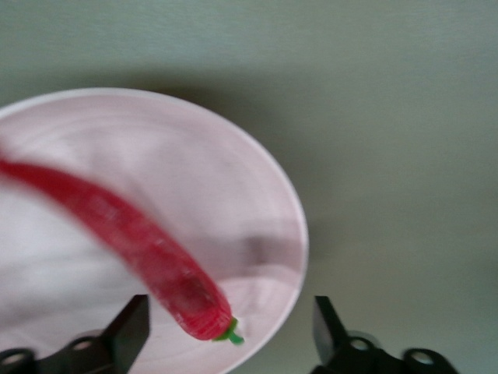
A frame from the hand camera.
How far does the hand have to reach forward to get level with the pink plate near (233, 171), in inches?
0.3 in
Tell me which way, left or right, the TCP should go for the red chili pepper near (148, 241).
left
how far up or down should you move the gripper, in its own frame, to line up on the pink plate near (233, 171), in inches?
up by 2.8 in
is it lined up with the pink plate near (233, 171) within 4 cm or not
nope
